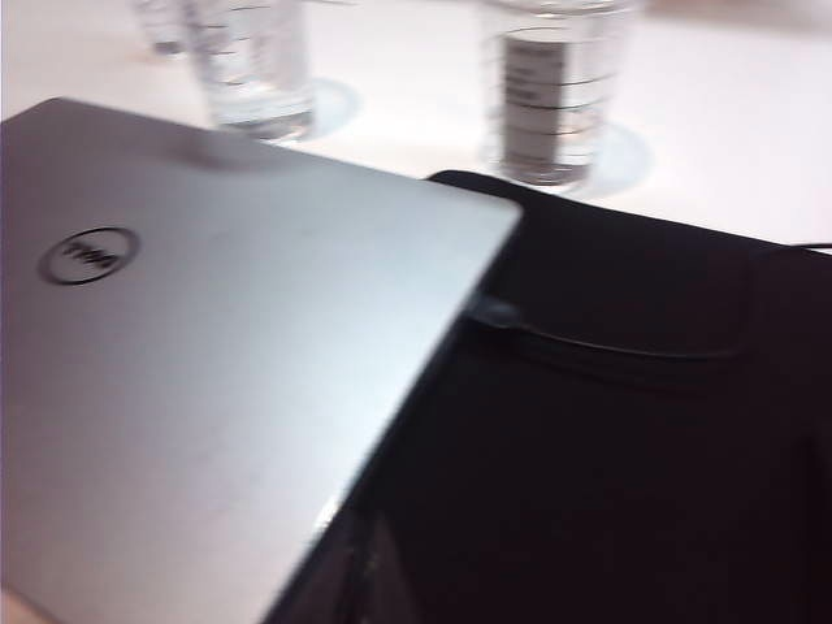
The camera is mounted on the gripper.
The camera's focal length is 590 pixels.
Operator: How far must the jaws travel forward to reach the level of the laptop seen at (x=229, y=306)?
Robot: 135 millimeters in the pointing direction.
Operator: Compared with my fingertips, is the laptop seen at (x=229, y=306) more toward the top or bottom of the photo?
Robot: The laptop seen at (x=229, y=306) is closer to the top edge than the fingertips.
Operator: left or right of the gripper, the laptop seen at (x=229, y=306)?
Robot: Left, I think.
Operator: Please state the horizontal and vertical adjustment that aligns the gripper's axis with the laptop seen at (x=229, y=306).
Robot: It's 70 millimeters to the left and 38 millimeters down.
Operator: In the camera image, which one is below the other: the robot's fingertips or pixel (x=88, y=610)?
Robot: Pixel (x=88, y=610) appears below the robot's fingertips in the camera image.
